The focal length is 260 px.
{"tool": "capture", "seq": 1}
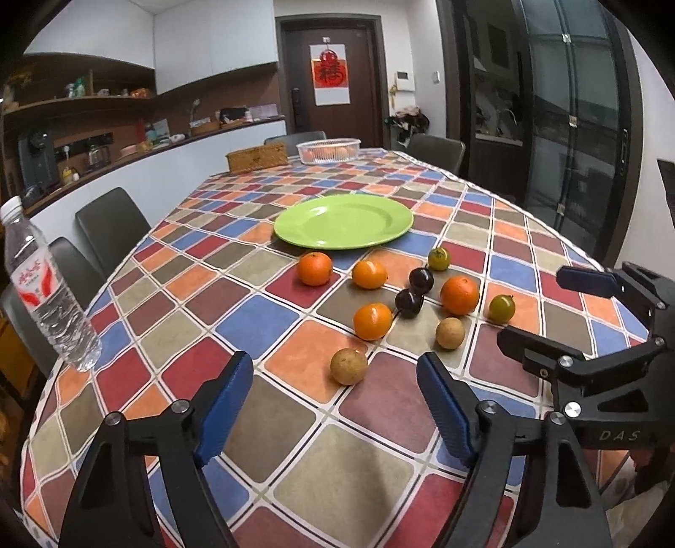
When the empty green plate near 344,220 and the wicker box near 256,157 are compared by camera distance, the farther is the wicker box.
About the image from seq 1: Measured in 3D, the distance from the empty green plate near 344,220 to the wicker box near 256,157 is 75 cm.
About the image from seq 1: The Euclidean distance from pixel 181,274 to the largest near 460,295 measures 37 cm.
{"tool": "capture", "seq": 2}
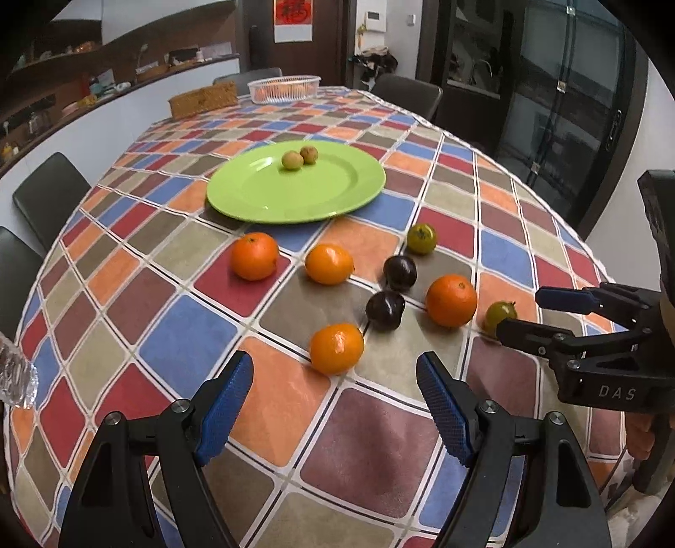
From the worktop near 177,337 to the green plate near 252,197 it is 18 cm.
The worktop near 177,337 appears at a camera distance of 17 cm.
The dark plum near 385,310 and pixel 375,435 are 8 cm apart.
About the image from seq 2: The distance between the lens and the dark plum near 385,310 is 17 cm.
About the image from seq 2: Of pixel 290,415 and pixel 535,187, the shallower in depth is pixel 290,415.
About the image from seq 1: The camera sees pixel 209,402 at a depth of 8 cm.
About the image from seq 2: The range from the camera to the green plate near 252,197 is 28 cm.
